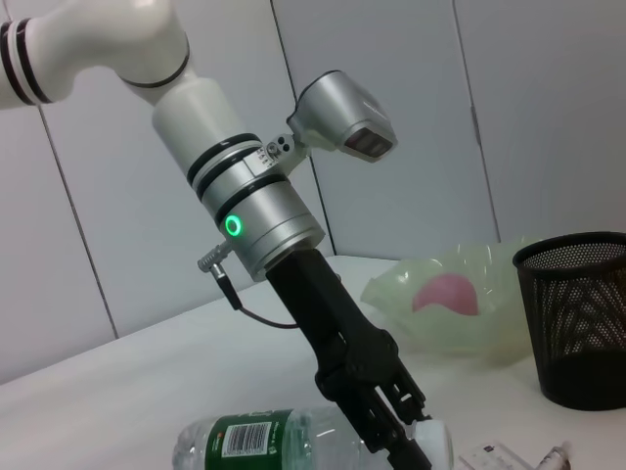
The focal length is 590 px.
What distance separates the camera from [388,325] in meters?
0.666

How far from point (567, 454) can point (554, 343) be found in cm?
7.4

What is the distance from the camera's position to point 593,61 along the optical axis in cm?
56.6

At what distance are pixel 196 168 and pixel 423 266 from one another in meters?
0.377

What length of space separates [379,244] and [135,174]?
399 mm

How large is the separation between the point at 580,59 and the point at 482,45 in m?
0.122

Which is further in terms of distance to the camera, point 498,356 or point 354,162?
point 354,162

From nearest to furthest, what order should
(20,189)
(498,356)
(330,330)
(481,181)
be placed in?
(330,330)
(498,356)
(481,181)
(20,189)

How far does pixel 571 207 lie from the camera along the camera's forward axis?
63.7cm

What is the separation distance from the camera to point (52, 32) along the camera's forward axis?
382mm

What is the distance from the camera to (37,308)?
0.876 meters

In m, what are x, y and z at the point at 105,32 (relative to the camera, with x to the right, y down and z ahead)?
(-0.132, -0.126, 0.369)

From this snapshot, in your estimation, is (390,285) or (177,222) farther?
(177,222)

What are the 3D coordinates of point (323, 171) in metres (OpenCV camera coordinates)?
(0.007, -0.113, 1.034)

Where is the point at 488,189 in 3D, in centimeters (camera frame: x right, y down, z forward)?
(20.7, -5.7, 72.7)

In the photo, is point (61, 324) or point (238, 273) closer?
point (61, 324)

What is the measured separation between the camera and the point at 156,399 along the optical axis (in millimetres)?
627

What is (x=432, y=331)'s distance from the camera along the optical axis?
1.806ft

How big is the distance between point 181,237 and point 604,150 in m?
0.636

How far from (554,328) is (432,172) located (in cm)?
42.2

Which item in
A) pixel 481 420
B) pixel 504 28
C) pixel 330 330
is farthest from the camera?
pixel 504 28

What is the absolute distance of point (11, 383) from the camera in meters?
0.820

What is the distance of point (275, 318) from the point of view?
2.635ft
